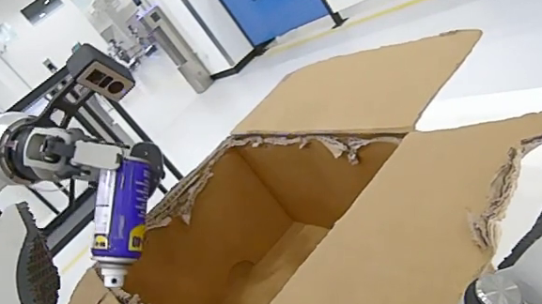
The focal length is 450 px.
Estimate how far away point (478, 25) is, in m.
2.46
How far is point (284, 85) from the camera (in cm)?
58.3
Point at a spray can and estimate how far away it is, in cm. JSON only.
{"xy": [123, 190], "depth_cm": 42.0}
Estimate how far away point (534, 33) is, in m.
2.05
